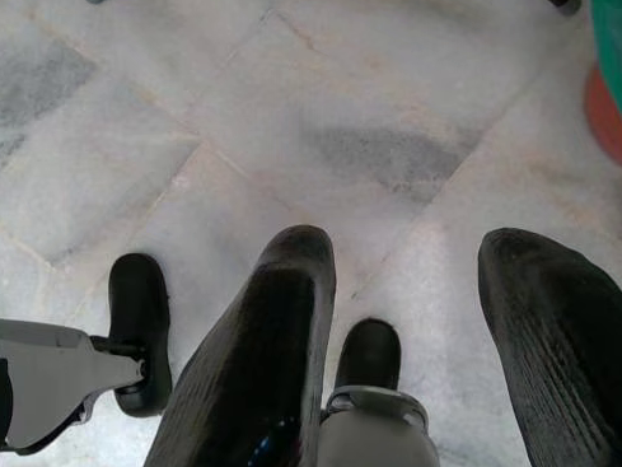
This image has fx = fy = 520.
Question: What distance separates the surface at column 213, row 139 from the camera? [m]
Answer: approximately 0.669 m

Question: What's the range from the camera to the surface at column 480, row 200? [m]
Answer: approximately 0.624 m

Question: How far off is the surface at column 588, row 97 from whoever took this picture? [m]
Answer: approximately 0.602 m

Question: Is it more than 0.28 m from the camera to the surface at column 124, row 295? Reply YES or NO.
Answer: YES

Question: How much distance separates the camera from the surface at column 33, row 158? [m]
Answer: approximately 0.697 m

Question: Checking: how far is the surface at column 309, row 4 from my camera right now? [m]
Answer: approximately 0.668 m

